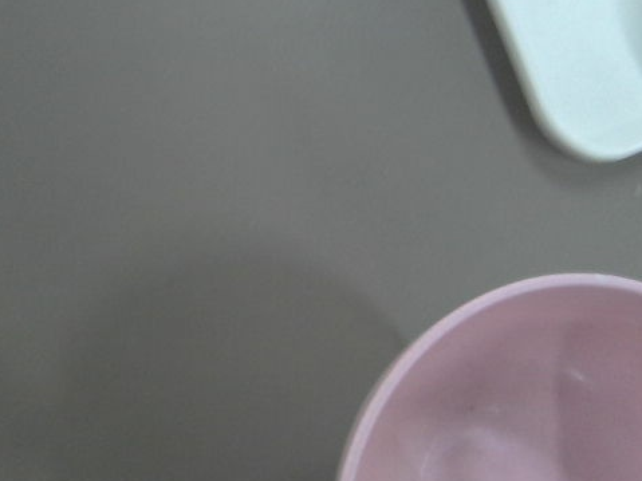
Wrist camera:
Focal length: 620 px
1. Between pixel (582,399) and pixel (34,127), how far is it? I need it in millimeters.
219
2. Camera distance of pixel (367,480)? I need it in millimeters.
197
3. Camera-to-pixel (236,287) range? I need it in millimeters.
244
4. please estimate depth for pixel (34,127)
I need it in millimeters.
231
